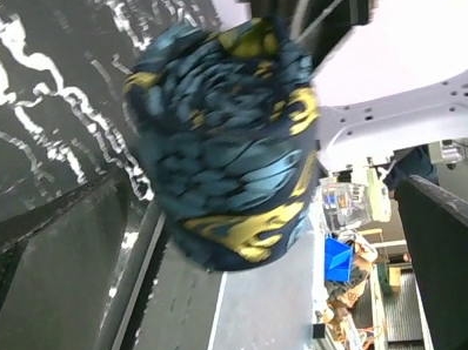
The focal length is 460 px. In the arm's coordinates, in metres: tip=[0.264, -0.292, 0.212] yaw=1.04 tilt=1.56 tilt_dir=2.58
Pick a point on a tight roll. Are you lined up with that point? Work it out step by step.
Tight roll: pixel (225, 103)
Where the gripper would land if lowered vertically: (266, 184)
Gap right in the picture ≈ -0.014 m
Gap up in the picture ≈ 0.026 m
Picture right, in the arm's axes = (cos(yaw), sin(yaw)) = (cos(1.04), sin(1.04)) = (0.506, 0.862)
Picture up, in the arm's axes = (-sin(yaw), cos(yaw)) = (-0.862, 0.506)
Move = gap right × picture right + gap up × picture up = -0.014 × (0.506, 0.862) + 0.026 × (-0.862, 0.506) = (-0.029, 0.001) m
Target = tip + move = (0.264, -0.292) + (-0.029, 0.001) = (0.235, -0.291) m
Distance to move = √((-0.029)² + 0.001²) = 0.029 m
Lined up (within 0.02 m)? 0.029 ≥ 0.02, so no
